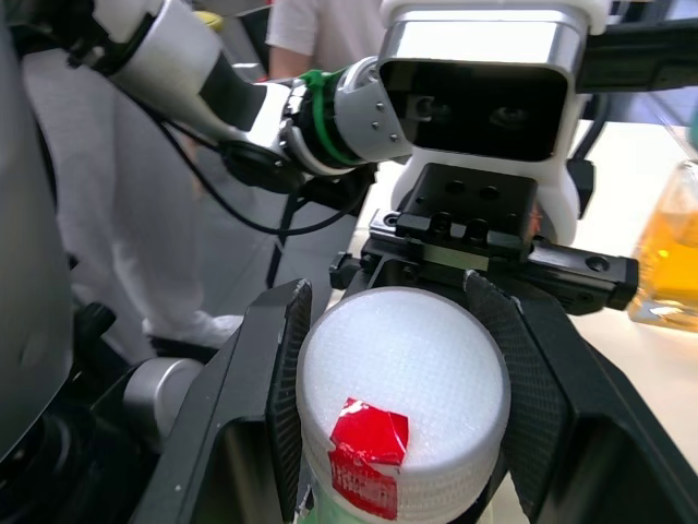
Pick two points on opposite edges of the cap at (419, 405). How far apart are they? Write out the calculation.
Physical span ≈ 3.5 cm
Opposite edges: (298, 405), (509, 405)
Apparent span = 509 - 298 = 211 px
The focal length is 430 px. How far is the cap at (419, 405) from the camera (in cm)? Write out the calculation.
Depth = focal length × physical span / apparent span = 430 × 3.5 / 211 = 7.1 cm
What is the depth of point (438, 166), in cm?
14.0
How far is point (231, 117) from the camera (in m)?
0.290
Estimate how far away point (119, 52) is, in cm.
23.0
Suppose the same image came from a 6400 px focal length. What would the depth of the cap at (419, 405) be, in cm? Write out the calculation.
Depth = focal length × physical span / apparent span = 6400 × 3.5 / 211 = 106.2 cm
